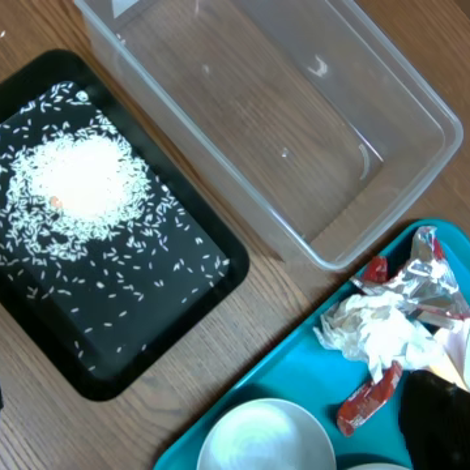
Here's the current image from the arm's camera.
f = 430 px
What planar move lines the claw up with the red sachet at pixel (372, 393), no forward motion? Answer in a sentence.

Lining up the fingers on the red sachet at pixel (372, 393) means moving them 16.4 cm to the right and 24.0 cm down.

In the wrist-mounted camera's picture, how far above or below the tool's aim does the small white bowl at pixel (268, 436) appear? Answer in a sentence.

Relative to where the jaws point in the wrist view, the small white bowl at pixel (268, 436) is 27.0 cm down.

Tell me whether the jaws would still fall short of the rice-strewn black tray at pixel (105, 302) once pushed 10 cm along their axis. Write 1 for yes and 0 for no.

1

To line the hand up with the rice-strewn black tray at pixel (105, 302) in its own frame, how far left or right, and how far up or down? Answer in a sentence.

Aligning the claw with the rice-strewn black tray at pixel (105, 302) in the gripper's frame takes 8.8 cm to the left and 15.5 cm down.

